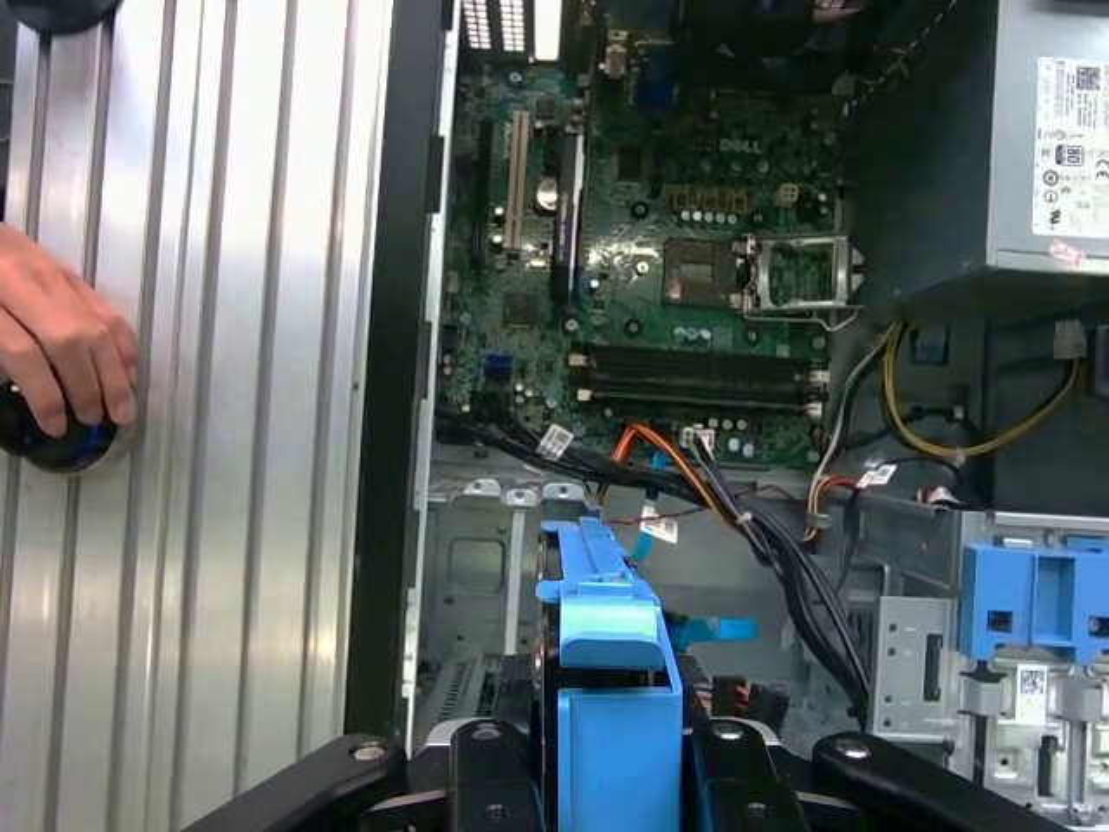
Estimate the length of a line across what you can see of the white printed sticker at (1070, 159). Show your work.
Real size ≈ 7.7 cm
Edge pixels: (1070, 59), (1070, 236)
Size in the image = 236 - 59 = 177 px
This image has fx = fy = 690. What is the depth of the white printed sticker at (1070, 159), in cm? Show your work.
Depth = focal length × real size / size in the image = 690 × 7.7 / 177 = 30.0 cm
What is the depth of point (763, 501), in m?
0.435
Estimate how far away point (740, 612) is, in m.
0.436
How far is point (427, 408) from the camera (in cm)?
27.8
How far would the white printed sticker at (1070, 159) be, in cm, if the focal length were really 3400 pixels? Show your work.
Depth = focal length × real size / size in the image = 3400 × 7.7 / 177 = 147.9 cm
